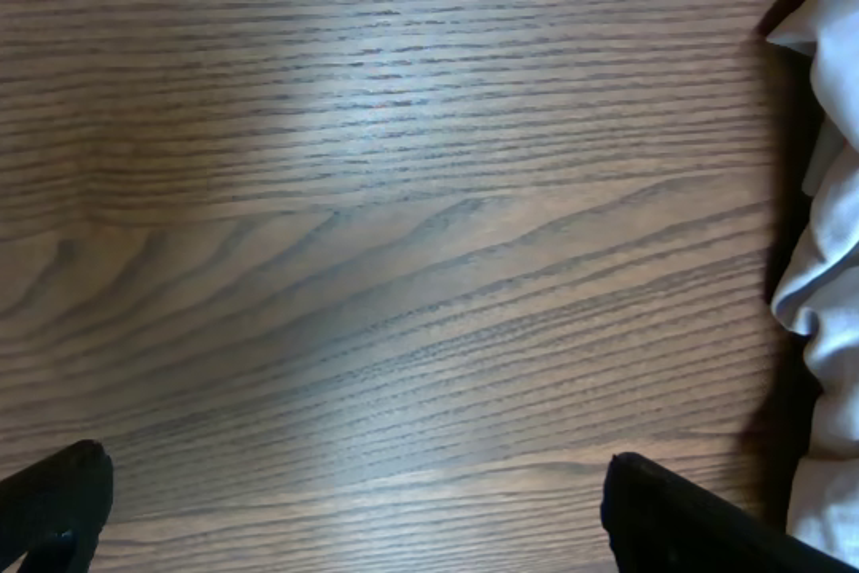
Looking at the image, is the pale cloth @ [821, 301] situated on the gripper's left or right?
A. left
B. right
B.
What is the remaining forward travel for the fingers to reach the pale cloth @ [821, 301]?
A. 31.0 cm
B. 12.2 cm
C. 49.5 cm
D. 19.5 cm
B.
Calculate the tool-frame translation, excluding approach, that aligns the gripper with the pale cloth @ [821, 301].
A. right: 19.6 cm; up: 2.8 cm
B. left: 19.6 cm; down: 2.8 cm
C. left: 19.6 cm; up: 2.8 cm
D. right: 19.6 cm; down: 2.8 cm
D.
